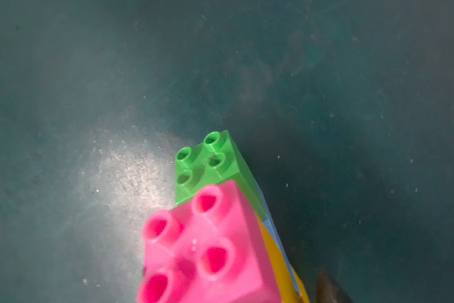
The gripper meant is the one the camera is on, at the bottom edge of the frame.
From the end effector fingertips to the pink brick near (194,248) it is 0.04 m.
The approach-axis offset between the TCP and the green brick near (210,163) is 0.03 m.
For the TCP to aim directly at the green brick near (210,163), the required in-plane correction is 0.02 m to the left and 0.03 m up.
